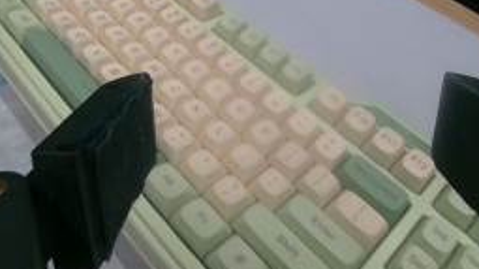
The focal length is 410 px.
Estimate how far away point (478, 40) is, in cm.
40.2
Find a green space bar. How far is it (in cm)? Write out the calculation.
Pixel: (59, 66)
Edge pixels: (46, 74), (69, 52)
Span in pixels = sqrt((69 - 46)**2 + (74 - 52)**2) = 32 px
Actual span ~ 1.7 cm
Depth = focal length * actual span / span in pixels = 410 * 1.7 / 32 = 21.8 cm
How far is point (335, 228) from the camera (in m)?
0.182
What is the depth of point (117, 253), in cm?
18.3
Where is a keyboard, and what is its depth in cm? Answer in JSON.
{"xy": [299, 213], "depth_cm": 18.4}
